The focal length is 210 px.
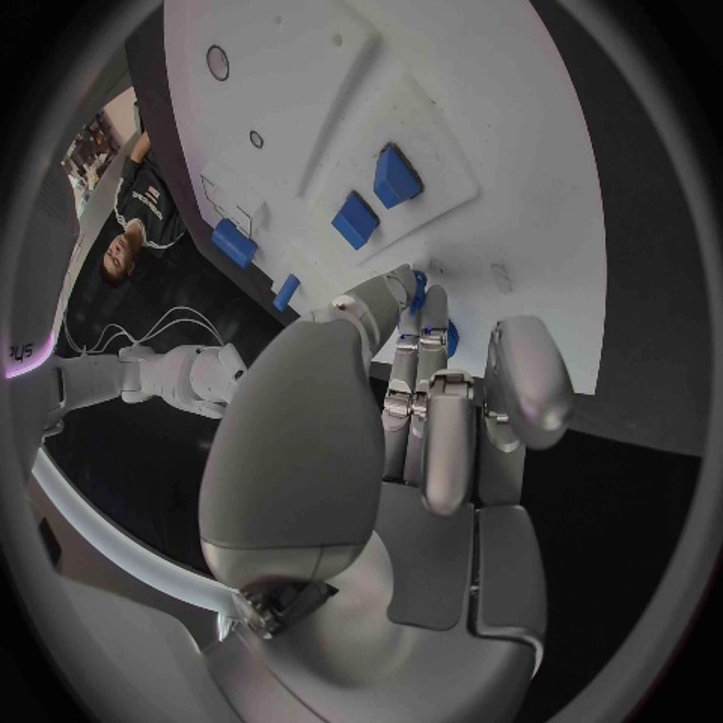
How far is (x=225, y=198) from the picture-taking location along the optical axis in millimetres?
145

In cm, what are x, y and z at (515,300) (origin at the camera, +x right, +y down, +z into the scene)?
(9.4, -3.1, 10.5)

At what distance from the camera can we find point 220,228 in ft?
0.681

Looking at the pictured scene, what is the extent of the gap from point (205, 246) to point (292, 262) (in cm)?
48.2

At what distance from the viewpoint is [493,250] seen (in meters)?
0.092

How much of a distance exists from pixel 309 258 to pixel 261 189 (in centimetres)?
7.7

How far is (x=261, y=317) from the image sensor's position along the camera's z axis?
98.5 cm

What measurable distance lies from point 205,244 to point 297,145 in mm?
567

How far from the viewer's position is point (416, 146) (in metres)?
0.066

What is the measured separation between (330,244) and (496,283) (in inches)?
4.86

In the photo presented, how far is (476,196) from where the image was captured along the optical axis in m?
0.075

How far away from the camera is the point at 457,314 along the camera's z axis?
149 millimetres

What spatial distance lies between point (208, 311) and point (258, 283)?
0.807 metres

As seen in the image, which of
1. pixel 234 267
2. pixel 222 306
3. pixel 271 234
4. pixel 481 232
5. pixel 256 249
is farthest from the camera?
pixel 222 306

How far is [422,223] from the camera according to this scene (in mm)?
95

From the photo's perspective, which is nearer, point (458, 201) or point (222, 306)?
point (458, 201)

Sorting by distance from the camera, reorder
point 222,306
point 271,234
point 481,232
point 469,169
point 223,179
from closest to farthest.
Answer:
point 469,169 → point 481,232 → point 223,179 → point 271,234 → point 222,306

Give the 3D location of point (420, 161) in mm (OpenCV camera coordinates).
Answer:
(24, -69, 70)

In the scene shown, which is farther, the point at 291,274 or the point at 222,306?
the point at 222,306

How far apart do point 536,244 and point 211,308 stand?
1.326 m

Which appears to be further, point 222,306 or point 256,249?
point 222,306

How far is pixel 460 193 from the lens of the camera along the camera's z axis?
0.072 m

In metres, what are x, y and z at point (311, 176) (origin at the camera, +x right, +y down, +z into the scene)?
(-0.036, -0.101, 0.114)
